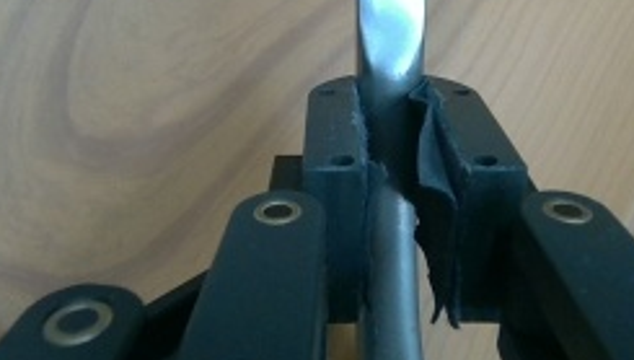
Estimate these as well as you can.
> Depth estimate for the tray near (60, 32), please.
12.5 cm
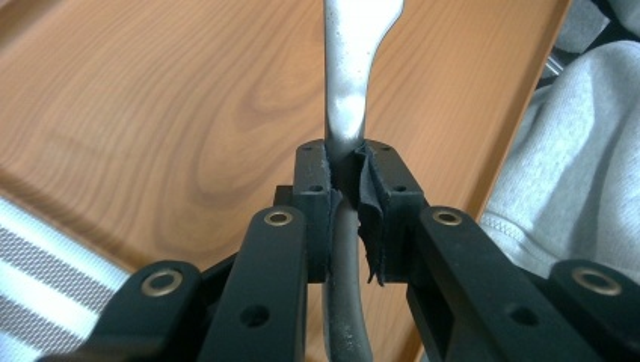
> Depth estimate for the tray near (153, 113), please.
17.0 cm
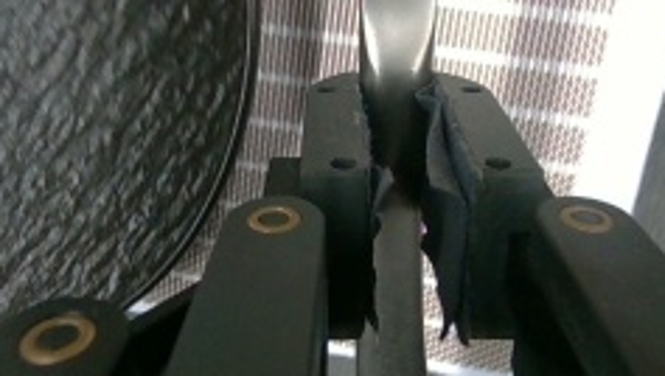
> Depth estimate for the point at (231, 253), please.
7.0 cm
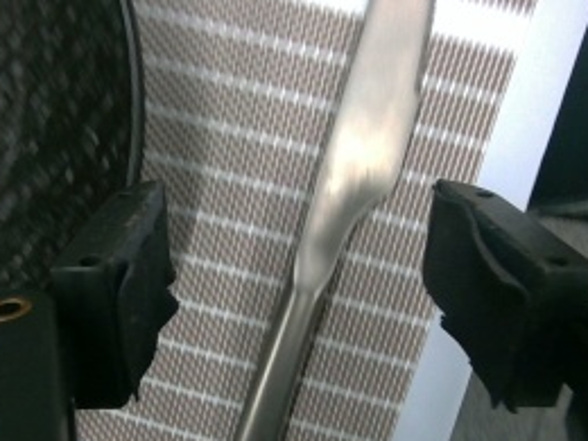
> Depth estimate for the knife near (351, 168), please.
13.9 cm
